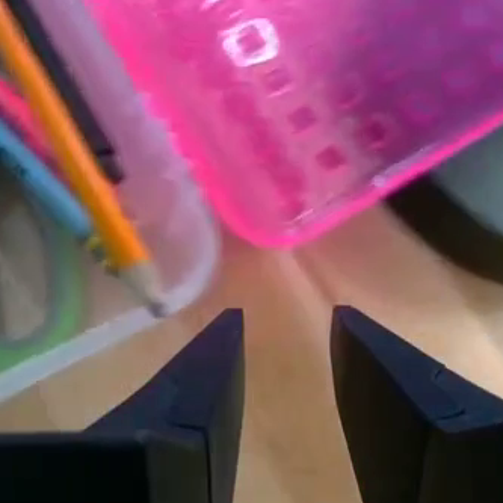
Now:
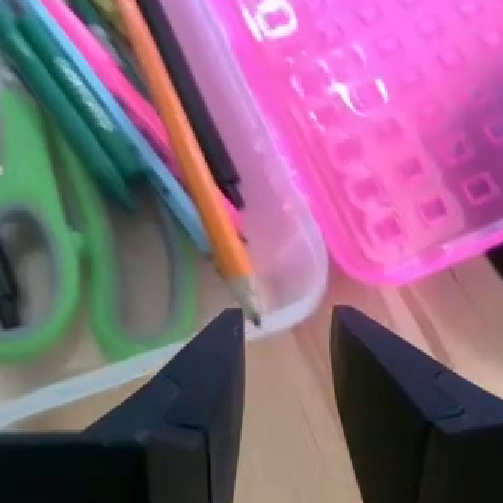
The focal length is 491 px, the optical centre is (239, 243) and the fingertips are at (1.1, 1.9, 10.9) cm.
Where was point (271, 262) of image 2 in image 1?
[158, 239]
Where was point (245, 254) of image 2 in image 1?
[135, 236]
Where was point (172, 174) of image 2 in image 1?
[33, 151]
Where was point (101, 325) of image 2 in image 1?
out of view
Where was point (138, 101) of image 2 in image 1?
out of view
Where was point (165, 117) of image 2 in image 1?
[21, 87]
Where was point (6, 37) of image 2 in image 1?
out of view
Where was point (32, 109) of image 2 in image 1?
out of view
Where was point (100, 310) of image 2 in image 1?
out of view
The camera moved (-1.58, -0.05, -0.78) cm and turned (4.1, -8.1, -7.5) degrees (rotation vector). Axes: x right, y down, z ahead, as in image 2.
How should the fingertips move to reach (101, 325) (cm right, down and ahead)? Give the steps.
In image 1: out of view, so can't triangulate
Depth by eye ~ 14.0 cm
Right of the camera = (x - centre x) * depth / focal length = (101 - 239) * 14.0 / 491 = -3.9 cm
Down from the camera = (y - centre y) * depth / focal length = (325 - 243) * 14.0 / 491 = 2.3 cm
Offset = (right, down, depth) - fingertips = (-3.9, 2.3, 14.0) - (1.1, 1.9, 10.9) = (-5.0, 0.4, 3.1) cm
Is that point where the fingertips would close? no
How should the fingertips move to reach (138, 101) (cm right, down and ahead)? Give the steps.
In image 1: out of view, so can't triangulate
Depth by eye ~ 16.7 cm
Right of the camera = (x - centre x) * depth / focal length = (138 - 239) * 16.7 / 491 = -3.4 cm
Down from the camera = (y - centre y) * depth / focal length = (101 - 243) * 16.7 / 491 = -4.8 cm
Offset = (right, down, depth) - fingertips = (-3.4, -4.8, 16.7) - (1.1, 1.9, 10.9) = (-4.5, -6.7, 5.8) cm
Is that point where the fingertips would close? no
